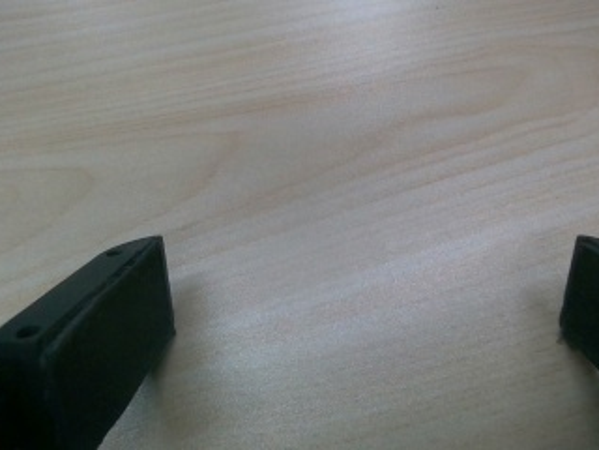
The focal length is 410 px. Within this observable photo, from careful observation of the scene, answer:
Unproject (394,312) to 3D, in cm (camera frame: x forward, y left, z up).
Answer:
(9.9, -2.3, -2.2)

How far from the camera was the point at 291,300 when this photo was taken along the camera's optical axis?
4.02 inches

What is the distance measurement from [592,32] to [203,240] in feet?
0.505

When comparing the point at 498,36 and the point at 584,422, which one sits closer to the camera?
the point at 584,422

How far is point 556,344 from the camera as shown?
0.094 m

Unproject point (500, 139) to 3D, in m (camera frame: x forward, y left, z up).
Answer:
(0.121, -0.062, 0.026)

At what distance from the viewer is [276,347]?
3.83 inches

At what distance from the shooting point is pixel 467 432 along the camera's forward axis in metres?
0.087

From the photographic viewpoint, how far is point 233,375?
0.095 meters

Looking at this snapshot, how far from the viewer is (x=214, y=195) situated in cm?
11.7

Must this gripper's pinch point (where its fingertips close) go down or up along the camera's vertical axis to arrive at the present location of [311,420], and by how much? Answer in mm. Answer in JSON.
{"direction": "down", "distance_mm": 36}

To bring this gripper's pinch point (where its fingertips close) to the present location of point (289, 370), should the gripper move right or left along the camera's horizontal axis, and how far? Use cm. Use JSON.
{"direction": "left", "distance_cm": 1.9}

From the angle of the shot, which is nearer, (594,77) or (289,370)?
(289,370)

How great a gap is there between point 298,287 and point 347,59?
0.272ft

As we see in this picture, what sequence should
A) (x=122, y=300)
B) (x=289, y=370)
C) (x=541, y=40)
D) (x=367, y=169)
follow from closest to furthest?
(x=122, y=300) → (x=289, y=370) → (x=367, y=169) → (x=541, y=40)

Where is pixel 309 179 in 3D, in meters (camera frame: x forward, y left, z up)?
(0.118, -0.003, 0.013)

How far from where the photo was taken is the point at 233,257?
108mm

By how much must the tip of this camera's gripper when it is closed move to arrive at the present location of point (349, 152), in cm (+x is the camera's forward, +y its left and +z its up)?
(0.9, 0.2, 2.9)

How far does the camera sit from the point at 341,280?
10.4 centimetres

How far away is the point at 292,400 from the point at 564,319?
2.61 inches

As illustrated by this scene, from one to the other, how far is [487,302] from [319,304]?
42 millimetres

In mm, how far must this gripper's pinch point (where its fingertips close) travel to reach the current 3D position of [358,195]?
16

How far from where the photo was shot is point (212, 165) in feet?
0.399

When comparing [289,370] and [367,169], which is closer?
[289,370]

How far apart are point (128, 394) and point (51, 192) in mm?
75

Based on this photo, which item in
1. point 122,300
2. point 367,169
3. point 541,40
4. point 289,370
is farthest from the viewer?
point 541,40
